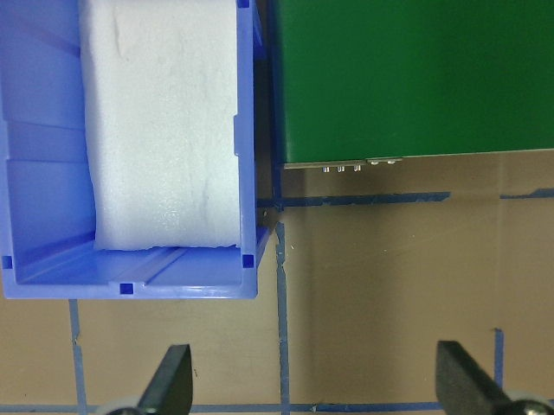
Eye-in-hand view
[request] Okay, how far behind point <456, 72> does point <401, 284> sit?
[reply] 96 mm.
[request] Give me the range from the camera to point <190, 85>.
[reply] Roughly 397 mm.
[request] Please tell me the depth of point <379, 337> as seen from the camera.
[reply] I'd say 446 mm.
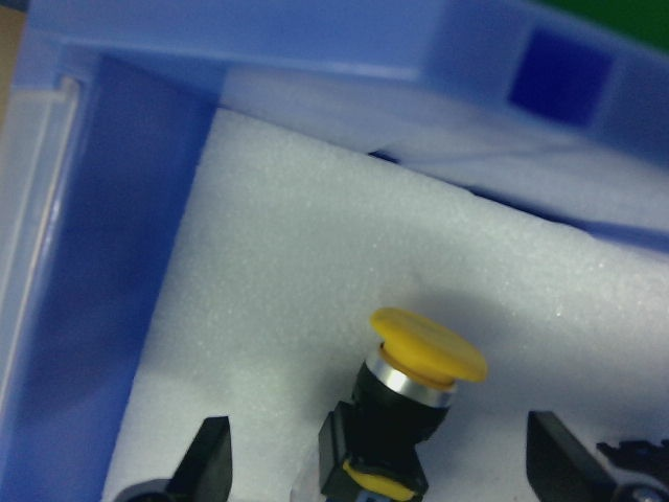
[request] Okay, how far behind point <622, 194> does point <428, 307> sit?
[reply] 81 mm.
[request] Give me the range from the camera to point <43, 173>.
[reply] Roughly 113 mm.
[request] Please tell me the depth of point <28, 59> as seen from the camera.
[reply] I'd say 108 mm.
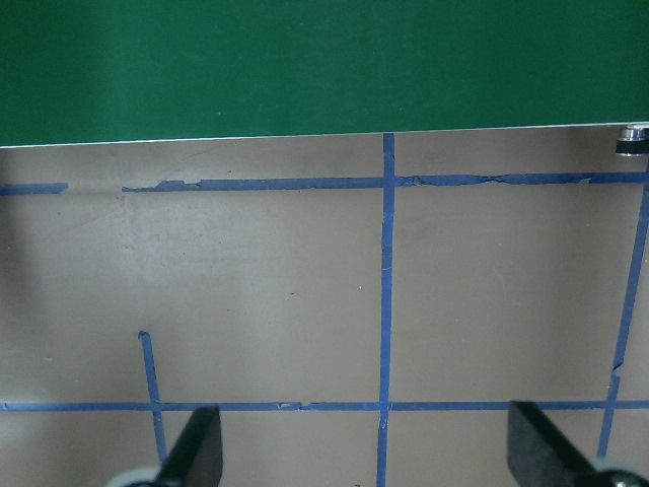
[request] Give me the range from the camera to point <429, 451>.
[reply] Roughly 511 mm.
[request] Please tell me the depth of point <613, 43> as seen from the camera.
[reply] I'd say 332 mm.
